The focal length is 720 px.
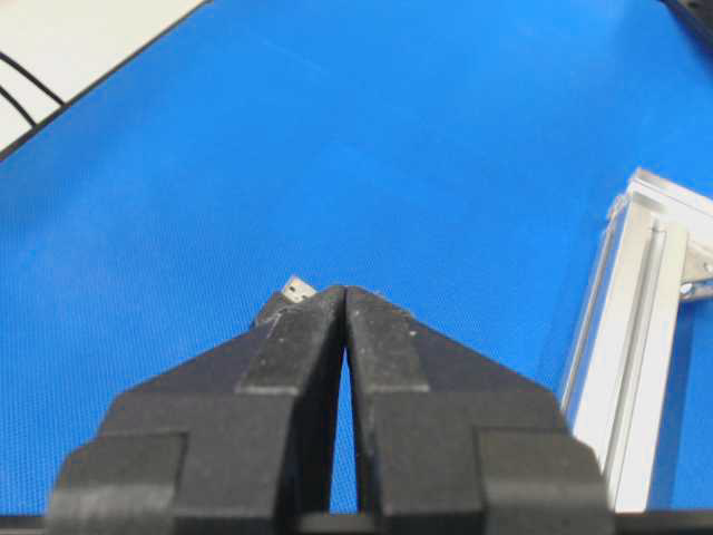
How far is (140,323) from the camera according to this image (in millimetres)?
252

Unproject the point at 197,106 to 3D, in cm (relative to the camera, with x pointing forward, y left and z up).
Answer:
(33.0, 7.0, 7.8)

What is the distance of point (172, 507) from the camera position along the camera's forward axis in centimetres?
6.3

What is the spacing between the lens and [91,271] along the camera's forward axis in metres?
0.261

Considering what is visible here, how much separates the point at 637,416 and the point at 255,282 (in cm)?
14.2

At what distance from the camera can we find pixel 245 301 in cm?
26.7

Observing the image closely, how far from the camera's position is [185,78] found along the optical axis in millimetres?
341

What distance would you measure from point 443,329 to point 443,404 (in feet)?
0.661

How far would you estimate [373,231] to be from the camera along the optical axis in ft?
0.993

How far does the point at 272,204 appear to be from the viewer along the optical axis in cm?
30.1

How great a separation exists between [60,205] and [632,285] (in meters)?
0.223

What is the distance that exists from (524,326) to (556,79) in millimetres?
185

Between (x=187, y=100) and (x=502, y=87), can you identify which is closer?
(x=187, y=100)

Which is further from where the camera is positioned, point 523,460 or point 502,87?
point 502,87

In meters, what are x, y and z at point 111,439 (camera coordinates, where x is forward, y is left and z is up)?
(0.070, 0.023, -0.016)

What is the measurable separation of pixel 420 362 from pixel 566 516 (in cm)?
3.3

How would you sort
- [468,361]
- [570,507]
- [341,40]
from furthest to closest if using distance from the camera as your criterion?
[341,40] → [468,361] → [570,507]

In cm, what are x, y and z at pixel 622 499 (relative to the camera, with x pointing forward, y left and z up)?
(21.8, -8.1, -6.7)

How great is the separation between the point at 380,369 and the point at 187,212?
0.213m

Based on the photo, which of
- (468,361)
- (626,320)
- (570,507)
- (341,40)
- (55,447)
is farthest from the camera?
(341,40)

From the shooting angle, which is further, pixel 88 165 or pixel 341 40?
pixel 341 40

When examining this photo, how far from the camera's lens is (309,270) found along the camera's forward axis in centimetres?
28.3

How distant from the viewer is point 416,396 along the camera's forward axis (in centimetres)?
7.9
